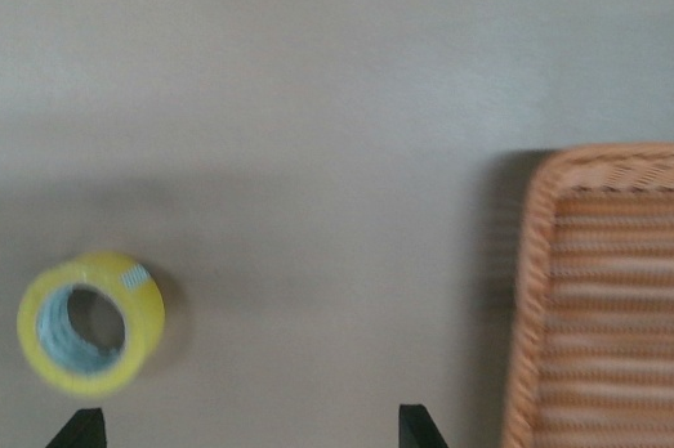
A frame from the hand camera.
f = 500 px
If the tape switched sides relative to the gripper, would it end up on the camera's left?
no
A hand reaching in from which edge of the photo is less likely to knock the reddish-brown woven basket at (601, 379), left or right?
left
